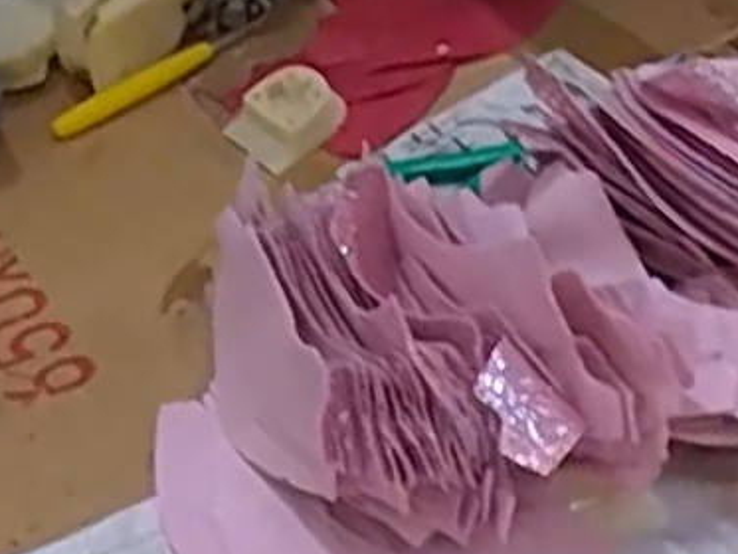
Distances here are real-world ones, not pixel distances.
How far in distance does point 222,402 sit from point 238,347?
0.83 inches

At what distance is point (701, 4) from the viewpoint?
1.958ft

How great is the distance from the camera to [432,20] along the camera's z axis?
0.58 m

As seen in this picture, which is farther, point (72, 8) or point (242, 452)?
point (72, 8)

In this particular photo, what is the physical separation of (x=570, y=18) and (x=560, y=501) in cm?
25.2

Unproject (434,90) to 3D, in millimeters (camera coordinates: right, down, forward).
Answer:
(27, -78, 565)

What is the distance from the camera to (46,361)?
46.7cm

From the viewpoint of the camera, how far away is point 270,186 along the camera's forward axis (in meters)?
0.44

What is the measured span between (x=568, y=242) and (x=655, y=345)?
0.325 ft

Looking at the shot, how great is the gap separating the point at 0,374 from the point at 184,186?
0.375ft

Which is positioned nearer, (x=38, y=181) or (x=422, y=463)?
(x=422, y=463)

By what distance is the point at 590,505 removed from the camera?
423mm

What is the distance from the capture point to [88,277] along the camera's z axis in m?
0.50

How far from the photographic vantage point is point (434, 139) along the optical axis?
54.6 centimetres

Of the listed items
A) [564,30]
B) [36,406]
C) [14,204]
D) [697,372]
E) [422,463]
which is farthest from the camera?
[564,30]

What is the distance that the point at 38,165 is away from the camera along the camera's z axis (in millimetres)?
542

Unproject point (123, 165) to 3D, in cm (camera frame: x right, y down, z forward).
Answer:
(-10.0, -4.5, 54.8)

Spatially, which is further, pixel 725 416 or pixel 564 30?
pixel 564 30

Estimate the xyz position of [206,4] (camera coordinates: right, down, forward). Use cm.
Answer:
(-7.1, -11.8, 58.8)

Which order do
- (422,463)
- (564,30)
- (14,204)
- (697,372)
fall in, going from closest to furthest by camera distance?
1. (422,463)
2. (697,372)
3. (14,204)
4. (564,30)

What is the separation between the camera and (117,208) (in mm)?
528

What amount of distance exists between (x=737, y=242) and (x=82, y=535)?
21.9cm

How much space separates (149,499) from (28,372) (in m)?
0.07
